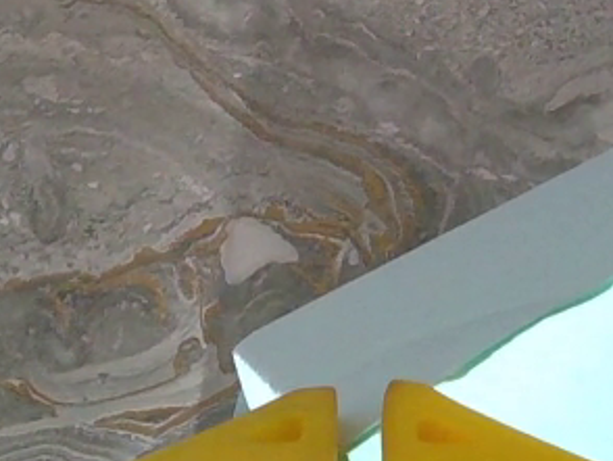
Determine the distance from the spot at pixel (351,26) to the spot at pixel (7,90). [meters] -> 0.11
What's the distance to the spot at pixel (578,5) from the camera position? [meters] -> 0.28
Is the spot at pixel (117,355) or the spot at pixel (518,109) the nearer one? -> spot at pixel (117,355)
Does the gap between the lens and the spot at pixel (351,26) exceed 0.2 meters? (yes/no) -> Yes.
Camera distance of the spot at pixel (7,90)? [meters] -> 0.23
Find the depth of the spot at pixel (11,372). [meters] -> 0.22
the depth at the spot at pixel (136,9)? [meters] -> 0.25
